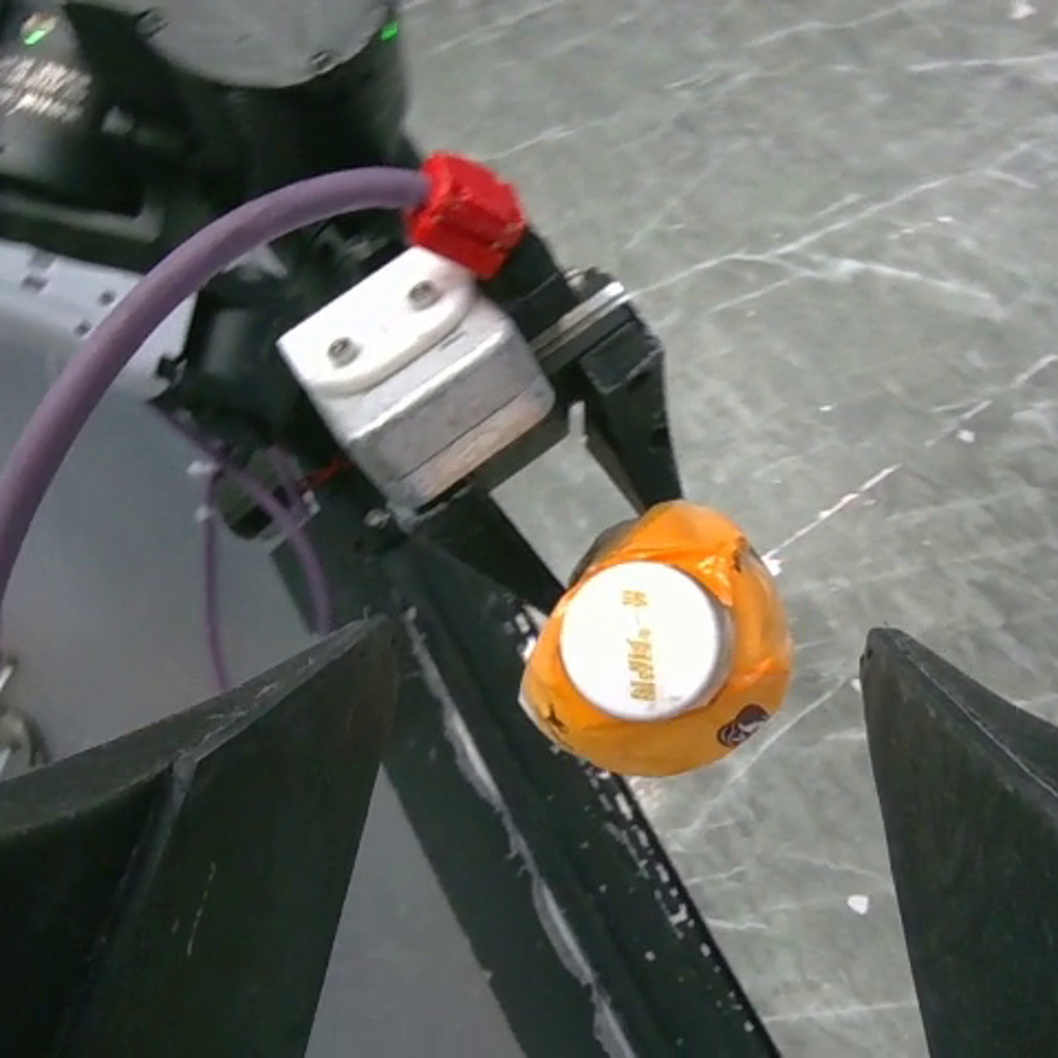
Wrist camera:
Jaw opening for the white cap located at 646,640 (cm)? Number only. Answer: 3.2
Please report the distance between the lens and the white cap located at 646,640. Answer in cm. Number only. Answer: 18.1
